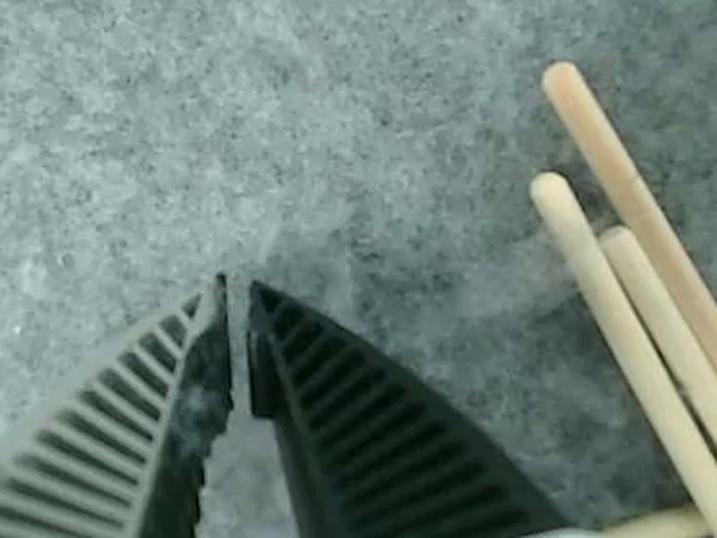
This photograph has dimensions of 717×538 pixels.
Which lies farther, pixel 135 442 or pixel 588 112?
pixel 588 112

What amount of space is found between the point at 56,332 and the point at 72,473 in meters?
0.046

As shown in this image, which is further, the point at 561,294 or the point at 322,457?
the point at 561,294

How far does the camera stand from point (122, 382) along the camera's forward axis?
10.4 cm

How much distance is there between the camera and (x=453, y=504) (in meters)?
0.089

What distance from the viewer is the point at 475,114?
0.442 ft

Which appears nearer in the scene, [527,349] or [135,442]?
[135,442]

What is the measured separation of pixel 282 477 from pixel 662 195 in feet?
0.246

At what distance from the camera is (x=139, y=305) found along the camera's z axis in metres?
0.133

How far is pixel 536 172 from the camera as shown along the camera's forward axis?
0.451 ft

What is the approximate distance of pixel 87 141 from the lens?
129 millimetres

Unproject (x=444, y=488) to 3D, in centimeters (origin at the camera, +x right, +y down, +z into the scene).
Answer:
(0.9, 2.2, 9.1)

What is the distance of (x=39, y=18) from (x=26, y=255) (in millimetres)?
35

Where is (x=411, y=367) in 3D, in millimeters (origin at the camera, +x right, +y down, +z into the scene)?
(8, 16, 141)

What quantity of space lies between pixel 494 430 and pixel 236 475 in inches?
1.65

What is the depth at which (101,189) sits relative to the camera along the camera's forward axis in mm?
130

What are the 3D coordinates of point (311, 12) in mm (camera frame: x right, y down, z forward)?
(-7, -39, 130)

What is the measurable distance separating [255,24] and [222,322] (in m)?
0.046

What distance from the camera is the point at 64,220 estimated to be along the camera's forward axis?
0.427 feet

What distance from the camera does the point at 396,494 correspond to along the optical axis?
90mm

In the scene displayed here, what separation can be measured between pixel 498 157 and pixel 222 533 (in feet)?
0.240
